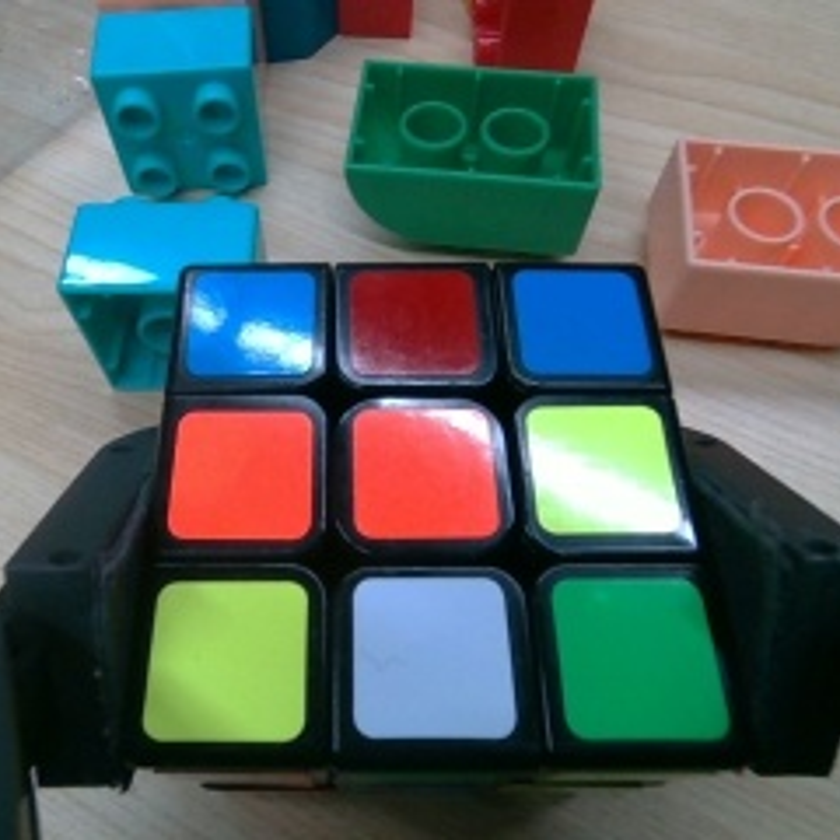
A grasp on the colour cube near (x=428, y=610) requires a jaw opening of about 5.7 centimetres.
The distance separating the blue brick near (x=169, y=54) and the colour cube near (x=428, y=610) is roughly 12.4 centimetres.
